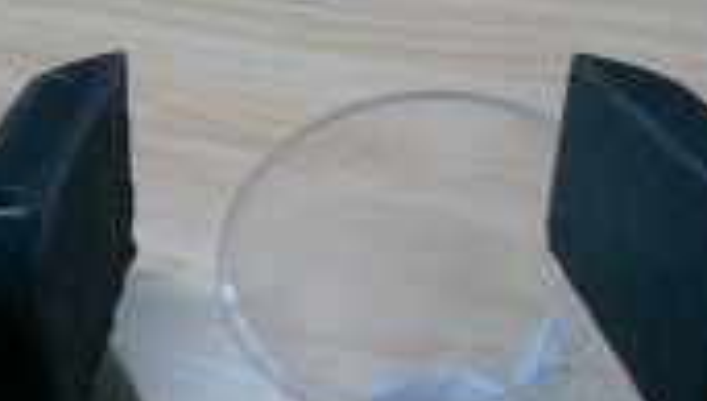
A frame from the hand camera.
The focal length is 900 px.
**Find the real distance, not the image one, between the cup @ (423, 320) and the point at (241, 283). [m] No need to be exact. Tell me briefly.**
Just about 0.06 meters.

**Say whether the point at (254, 217) sits closer to the lens than the cup @ (423, 320) does.**
Yes

**From the camera's point of view, how much farther is the point at (51, 18) than the point at (241, 84), in m? No need to be exact. Tell me briefly.**
0.05 meters more distance.

